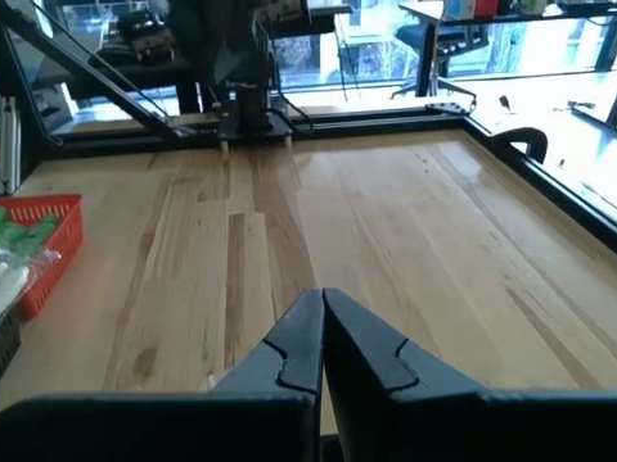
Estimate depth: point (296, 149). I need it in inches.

27.0 in.

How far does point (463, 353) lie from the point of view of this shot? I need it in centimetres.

34.5 cm.

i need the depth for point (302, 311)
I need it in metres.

0.089 m.

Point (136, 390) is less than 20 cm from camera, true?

No.

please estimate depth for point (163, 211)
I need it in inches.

21.0 in.

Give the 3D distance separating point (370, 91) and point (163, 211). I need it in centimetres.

339.9 cm.

